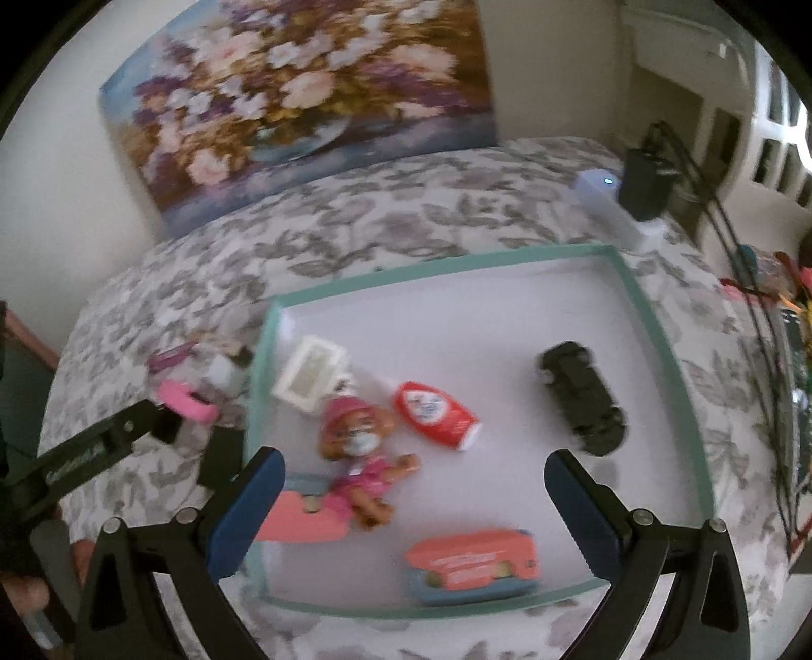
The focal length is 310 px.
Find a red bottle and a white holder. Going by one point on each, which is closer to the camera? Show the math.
Red bottle: pixel (427, 408), depth ≈ 18.3 cm
White holder: pixel (596, 189), depth ≈ 25.3 cm
Comparison: 18.3 < 25.3
Answer: red bottle
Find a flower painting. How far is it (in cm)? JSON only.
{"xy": [314, 104], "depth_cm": 30.7}
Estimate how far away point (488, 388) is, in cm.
20.4
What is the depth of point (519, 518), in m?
0.161
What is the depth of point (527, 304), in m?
0.228
